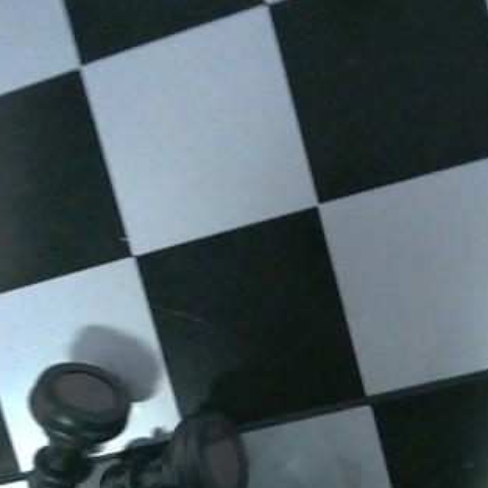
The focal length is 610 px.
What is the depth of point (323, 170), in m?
0.095
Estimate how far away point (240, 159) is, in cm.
9.7
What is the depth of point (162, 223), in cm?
10.0
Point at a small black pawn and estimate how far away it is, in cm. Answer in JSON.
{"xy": [201, 465], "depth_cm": 9.0}
